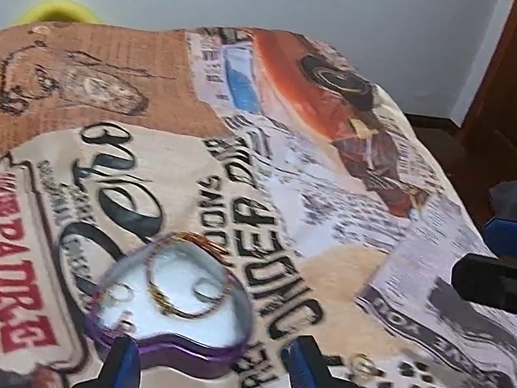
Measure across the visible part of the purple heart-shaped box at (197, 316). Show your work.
True size ~ 10.1 cm
Endpoints: (110, 268), (248, 345)
Size in the image = sqrt((248 - 110)**2 + (345 - 268)**2) = 158 px
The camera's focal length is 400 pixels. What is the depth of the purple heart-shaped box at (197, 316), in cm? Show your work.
Distance from the camera = focal length * true size / size in the image = 400 * 10.1 / 158 = 25.6 cm
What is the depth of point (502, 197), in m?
1.43
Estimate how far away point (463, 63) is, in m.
1.69
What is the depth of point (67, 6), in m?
1.07
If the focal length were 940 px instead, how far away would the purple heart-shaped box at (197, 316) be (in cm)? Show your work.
Distance from the camera = focal length * true size / size in the image = 940 * 10.1 / 158 = 60.1 cm
